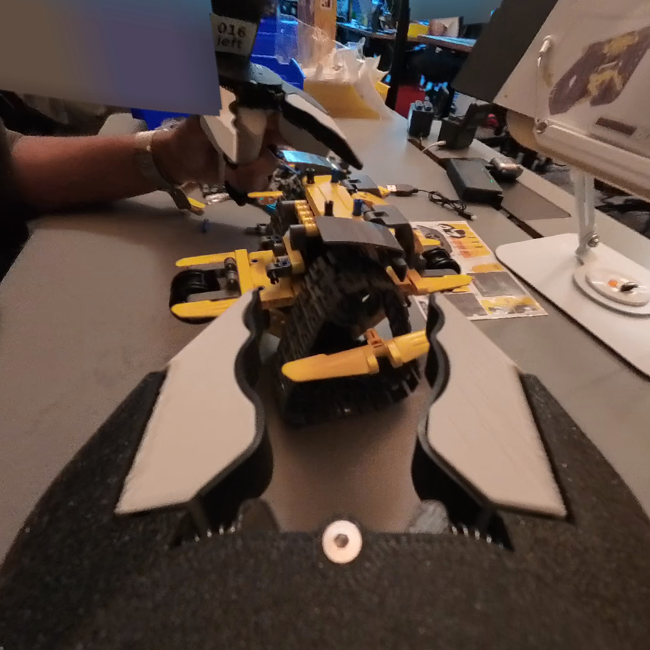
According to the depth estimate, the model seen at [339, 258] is eighteen centimetres from the camera.
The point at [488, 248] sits forty-one centimetres from the camera.
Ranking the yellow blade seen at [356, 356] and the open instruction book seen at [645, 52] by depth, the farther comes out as the open instruction book.
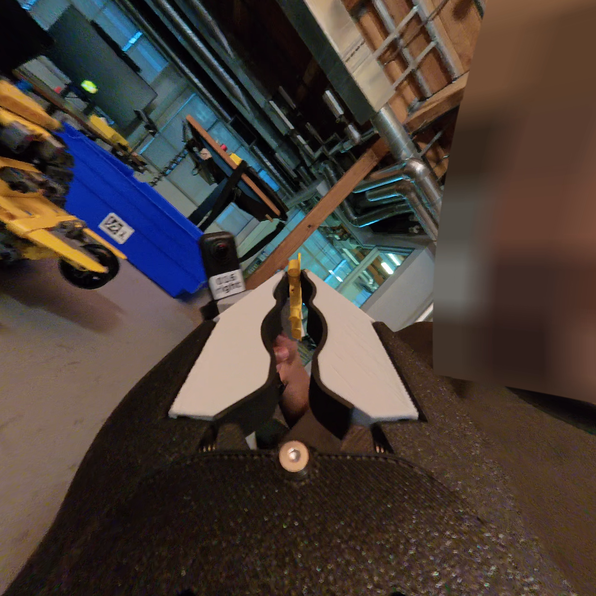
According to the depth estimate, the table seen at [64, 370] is seventeen centimetres from the camera.
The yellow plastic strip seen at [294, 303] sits fourteen centimetres from the camera.
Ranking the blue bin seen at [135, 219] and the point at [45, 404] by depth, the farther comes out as the blue bin seen at [135, 219].
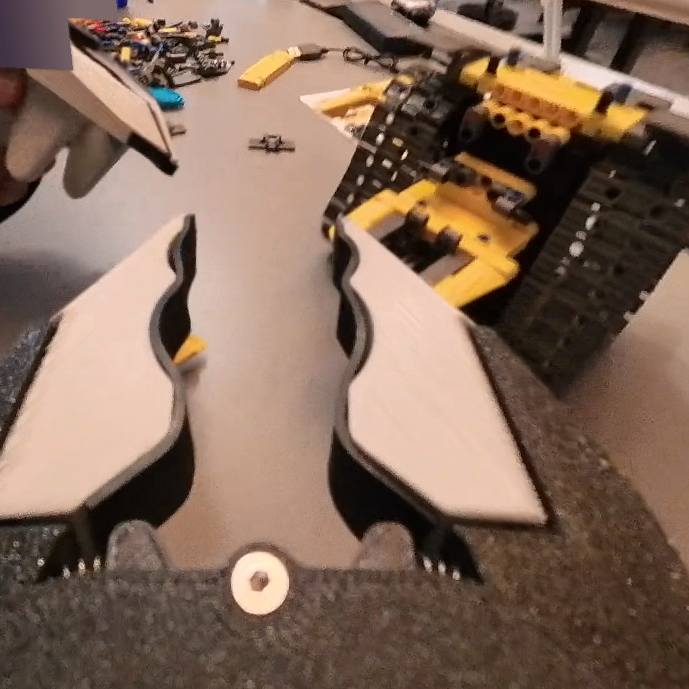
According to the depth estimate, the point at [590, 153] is twenty-one centimetres from the camera.
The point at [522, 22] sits three hundred seventeen centimetres from the camera.
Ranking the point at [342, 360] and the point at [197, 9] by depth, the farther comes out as the point at [197, 9].
